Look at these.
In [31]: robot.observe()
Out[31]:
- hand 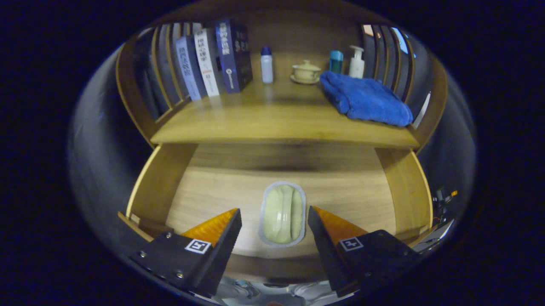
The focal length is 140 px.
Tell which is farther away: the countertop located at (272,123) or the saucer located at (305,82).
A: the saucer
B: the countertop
A
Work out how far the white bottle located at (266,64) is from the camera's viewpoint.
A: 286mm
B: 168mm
A
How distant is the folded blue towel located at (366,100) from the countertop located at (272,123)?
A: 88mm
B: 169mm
B
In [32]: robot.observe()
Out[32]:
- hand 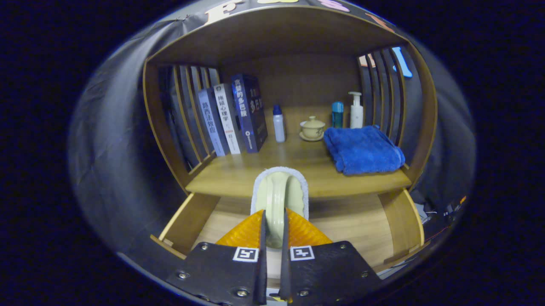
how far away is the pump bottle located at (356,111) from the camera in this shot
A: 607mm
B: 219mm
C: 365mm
C
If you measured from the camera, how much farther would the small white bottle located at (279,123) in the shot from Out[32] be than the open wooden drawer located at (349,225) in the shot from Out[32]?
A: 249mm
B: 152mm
B
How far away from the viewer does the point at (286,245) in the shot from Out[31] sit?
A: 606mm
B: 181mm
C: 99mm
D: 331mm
B
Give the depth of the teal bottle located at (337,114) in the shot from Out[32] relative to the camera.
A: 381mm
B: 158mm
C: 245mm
A
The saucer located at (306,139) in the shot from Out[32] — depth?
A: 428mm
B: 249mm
A
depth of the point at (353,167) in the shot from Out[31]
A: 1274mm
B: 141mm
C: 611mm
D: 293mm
D
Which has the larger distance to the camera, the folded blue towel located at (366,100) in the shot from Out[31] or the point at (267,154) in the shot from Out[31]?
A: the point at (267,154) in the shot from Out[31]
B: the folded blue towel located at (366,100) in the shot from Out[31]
A
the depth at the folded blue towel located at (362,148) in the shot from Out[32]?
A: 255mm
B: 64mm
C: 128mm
A
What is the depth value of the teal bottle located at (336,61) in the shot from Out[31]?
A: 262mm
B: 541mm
A
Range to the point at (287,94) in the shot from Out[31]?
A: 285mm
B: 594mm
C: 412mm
A
